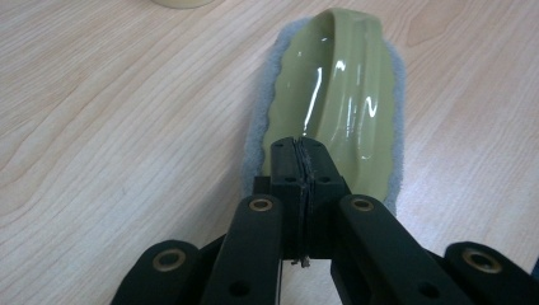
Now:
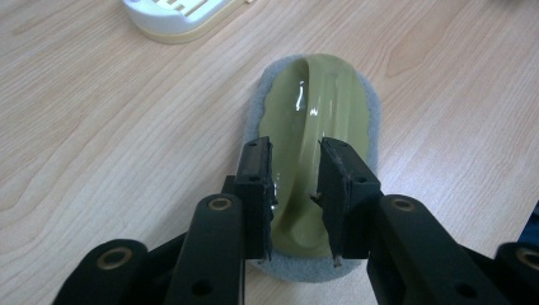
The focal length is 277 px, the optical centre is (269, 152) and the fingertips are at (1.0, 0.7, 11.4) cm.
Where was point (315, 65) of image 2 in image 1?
[343, 14]
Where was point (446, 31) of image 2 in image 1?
[468, 2]
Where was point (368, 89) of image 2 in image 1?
[391, 53]
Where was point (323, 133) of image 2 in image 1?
[349, 93]
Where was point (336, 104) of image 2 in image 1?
[365, 59]
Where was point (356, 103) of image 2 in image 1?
[384, 62]
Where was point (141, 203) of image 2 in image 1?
[144, 170]
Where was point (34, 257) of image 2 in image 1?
[22, 226]
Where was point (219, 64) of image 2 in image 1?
[230, 29]
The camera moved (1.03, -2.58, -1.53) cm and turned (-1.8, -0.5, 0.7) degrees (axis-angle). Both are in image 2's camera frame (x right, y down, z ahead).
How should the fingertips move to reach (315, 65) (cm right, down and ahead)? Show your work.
Match in image 1: (343, 14)
Lens distortion: small
Corrected for the turn = (343, 14) rotated by (1.8, 0.5, -0.7) degrees = (345, 2)
Shift in y = 2 - 65 = -63 px
Pixels from centre = 2 - 152 = -150 px
Depth = (focal length * move down - pixels from centre * move ahead) / shift = (277 * (-2.58) - (-150) * (-1.53)) / (-63) = (-714.66 - 229.5) / (-63) = -944.16 / (-63) = 15.0 cm
Right of the camera = (x - centre x) * depth / focal length = (315 - 269) * 15.0 / 277 = 2.5 cm
Down from the camera = (y - centre y) * depth / focal length = (65 - 152) * 15.0 / 277 = -4.7 cm
Offset = (right, down, depth) - fingertips = (2.5, -4.7, 15.0) - (1.0, 0.7, 11.4) = (1.5, -5.4, 3.6) cm
Between the fingers? no
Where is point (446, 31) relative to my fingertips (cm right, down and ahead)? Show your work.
Match in image 1: (468, 2)
Lens distortion: small
Corrected for the turn = (468, 2) rotated by (1.8, 0.5, -0.7) degrees = (473, -13)
Shift in y = -13 - 31 = -44 px
Pixels from centre = -13 - 152 = -165 px
Depth = (focal length * move down - pixels from centre * move ahead) / shift = (277 * (-2.58) - (-165) * (-1.53)) / (-44) = (-714.66 - 252.45) / (-44) = -967.11 / (-44) = 22.0 cm
Right of the camera ≈ 14.2 cm
Down from the camera ≈ -9.8 cm
Offset = (right, down, depth) - fingertips = (14.2, -9.8, 22.0) - (1.0, 0.7, 11.4) = (13.2, -10.5, 10.6) cm
Between the fingers? no
